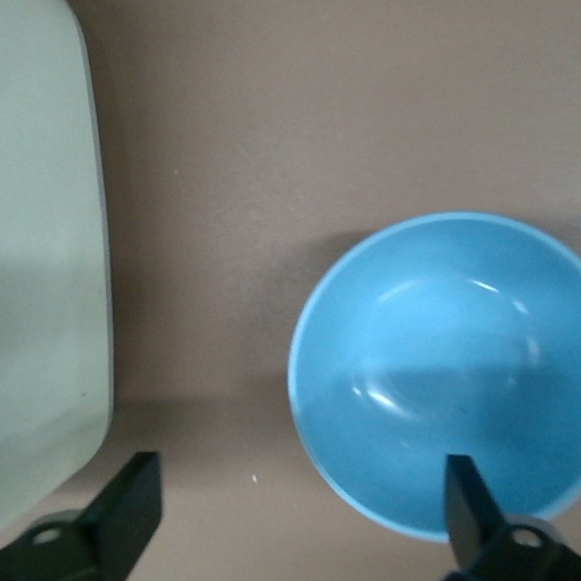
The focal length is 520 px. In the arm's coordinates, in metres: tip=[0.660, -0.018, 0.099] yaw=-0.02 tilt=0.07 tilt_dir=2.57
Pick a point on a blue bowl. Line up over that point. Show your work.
Blue bowl: pixel (460, 333)
Going straight down, the gripper lands at: (316, 437)
Gap right in the image ≈ 0.065 m
Gap up in the image ≈ 0.038 m
Image right, in the arm's axes = (cos(yaw), sin(yaw)) = (cos(-0.02), sin(-0.02)) = (1.000, -0.020)
Image up, in the arm's axes = (-sin(yaw), cos(yaw)) = (0.020, 1.000)
Move = gap right × image right + gap up × image up = 0.065 × (1.000, -0.020) + 0.038 × (0.020, 1.000) = (0.066, 0.037) m
New position = tip + move = (0.660, -0.018) + (0.066, 0.037) = (0.726, 0.019) m
Distance to move = √(0.066² + 0.037²) = 0.076 m
Lined up before the move (within 0.02 m)? 0.076 ≥ 0.02, so no
